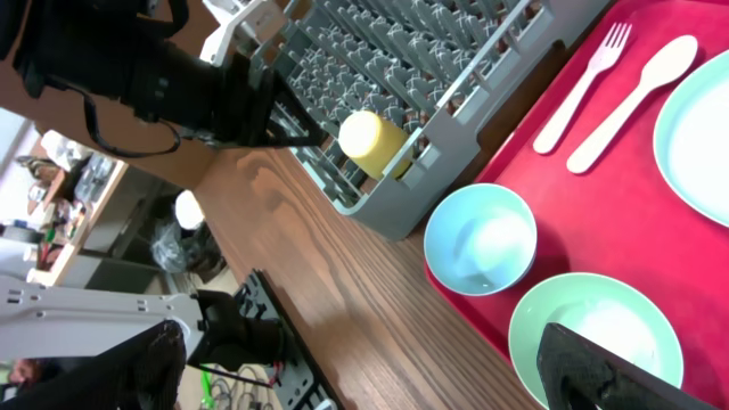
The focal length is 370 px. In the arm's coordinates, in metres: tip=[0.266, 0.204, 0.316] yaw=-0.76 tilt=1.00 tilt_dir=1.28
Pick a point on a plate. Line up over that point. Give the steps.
Plate: at (588, 302)
Going straight down, the gripper lands at: (567, 361)
Error right in the picture ~ 0.029 m
Error up in the picture ~ 0.048 m
Picture right, in the arm's axes = (cos(yaw), sin(yaw)) = (cos(-0.76), sin(-0.76)) = (0.725, -0.689)
Picture up, in the arm's axes = (-sin(yaw), cos(yaw)) = (0.689, 0.725)
Move = error right * picture right + error up * picture up = 0.029 * (0.725, -0.689) + 0.048 * (0.689, 0.725) = (0.054, 0.015) m
New position = tip + move = (0.266, 0.204) + (0.054, 0.015) = (0.320, 0.219) m
Length of the move = sqrt(0.054**2 + 0.015**2) = 0.056 m
Already lined up (within 0.02 m)? 0.056 >= 0.02, so no
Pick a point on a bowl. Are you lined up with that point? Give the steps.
Bowl: at (482, 226)
Going straight down, the gripper lands at: (567, 361)
Error right in the picture ~ -0.060 m
Error up in the picture ~ 0.144 m
Picture right, in the arm's axes = (cos(yaw), sin(yaw)) = (cos(-0.76), sin(-0.76)) = (0.725, -0.689)
Picture up, in the arm's axes = (-sin(yaw), cos(yaw)) = (0.689, 0.725)
Move = error right * picture right + error up * picture up = -0.060 * (0.725, -0.689) + 0.144 * (0.689, 0.725) = (0.056, 0.146) m
New position = tip + move = (0.266, 0.204) + (0.056, 0.146) = (0.322, 0.350) m
Length of the move = sqrt(0.056**2 + 0.146**2) = 0.156 m
Lined up (within 0.02 m)? 0.156 >= 0.02, so no
